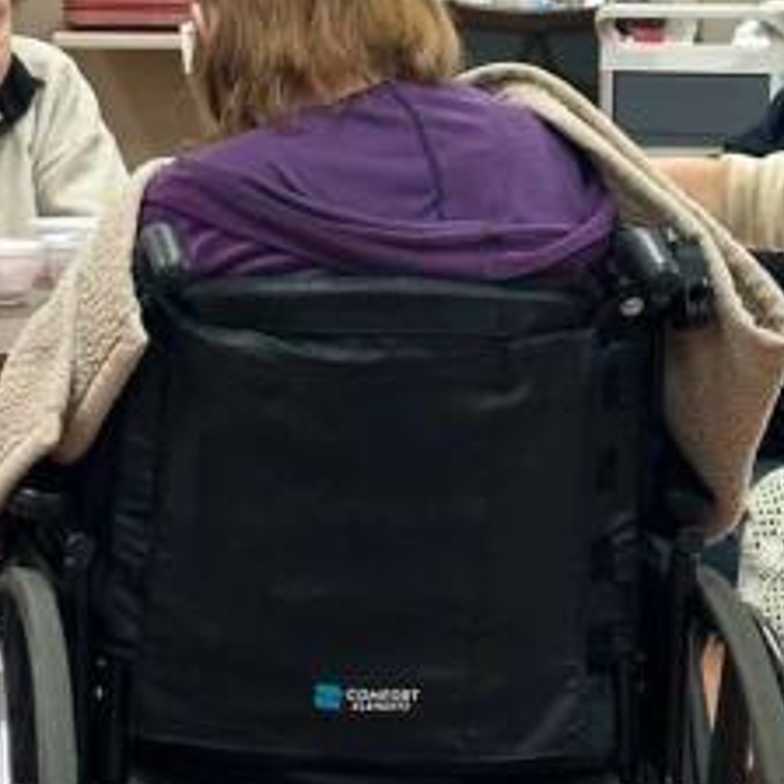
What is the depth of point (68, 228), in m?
2.96
